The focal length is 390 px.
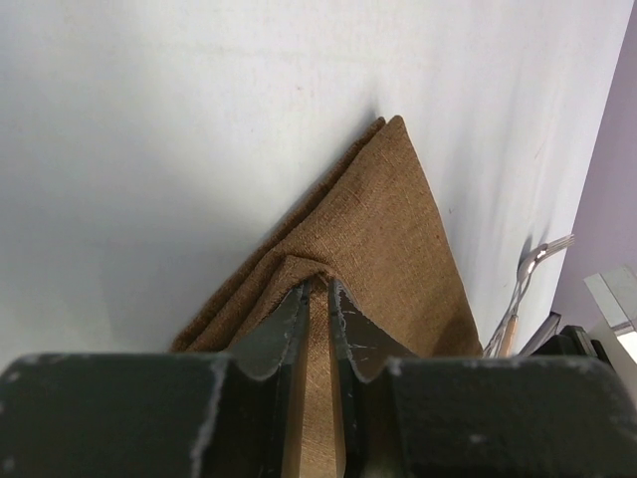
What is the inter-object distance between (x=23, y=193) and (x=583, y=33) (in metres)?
0.47

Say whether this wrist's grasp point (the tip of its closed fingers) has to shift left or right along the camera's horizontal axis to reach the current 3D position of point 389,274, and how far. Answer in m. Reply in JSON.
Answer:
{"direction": "right", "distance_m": 0.038}

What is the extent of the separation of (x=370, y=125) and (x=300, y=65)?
4.9cm

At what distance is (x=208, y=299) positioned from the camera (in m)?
0.14

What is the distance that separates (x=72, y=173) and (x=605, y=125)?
702 millimetres

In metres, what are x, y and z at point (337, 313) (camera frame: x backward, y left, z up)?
(-0.109, -0.006, -0.020)

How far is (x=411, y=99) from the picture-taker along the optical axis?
0.20 metres

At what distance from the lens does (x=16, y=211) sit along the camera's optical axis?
92 mm

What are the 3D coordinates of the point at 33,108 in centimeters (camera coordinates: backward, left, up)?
(-8.9, 6.5, 3.0)

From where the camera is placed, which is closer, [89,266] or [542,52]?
[89,266]

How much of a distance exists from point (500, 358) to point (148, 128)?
0.11 metres

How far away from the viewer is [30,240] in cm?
9.6

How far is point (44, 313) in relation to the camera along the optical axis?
0.10m

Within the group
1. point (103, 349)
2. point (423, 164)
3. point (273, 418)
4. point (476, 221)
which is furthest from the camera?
point (476, 221)

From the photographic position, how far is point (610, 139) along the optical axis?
57.7 centimetres

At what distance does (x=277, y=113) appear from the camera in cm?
14.0

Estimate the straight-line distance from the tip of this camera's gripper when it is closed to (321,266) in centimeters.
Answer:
1.0

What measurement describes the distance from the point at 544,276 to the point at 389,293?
44.5cm

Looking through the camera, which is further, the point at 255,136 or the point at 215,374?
the point at 255,136

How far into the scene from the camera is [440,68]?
8.22 inches

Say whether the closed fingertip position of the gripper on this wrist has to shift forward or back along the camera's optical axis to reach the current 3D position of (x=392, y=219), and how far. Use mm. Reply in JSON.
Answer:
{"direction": "forward", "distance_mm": 34}

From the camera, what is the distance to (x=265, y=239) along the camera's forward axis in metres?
0.15

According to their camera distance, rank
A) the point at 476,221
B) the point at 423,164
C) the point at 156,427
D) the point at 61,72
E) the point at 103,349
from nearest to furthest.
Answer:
the point at 156,427 < the point at 61,72 < the point at 103,349 < the point at 423,164 < the point at 476,221

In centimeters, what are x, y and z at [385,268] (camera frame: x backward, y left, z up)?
(-19.5, -3.4, -1.4)

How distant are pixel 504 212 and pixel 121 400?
36.9 cm

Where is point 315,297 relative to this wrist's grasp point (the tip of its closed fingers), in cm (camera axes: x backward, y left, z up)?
(-0.8, -0.1, -0.5)
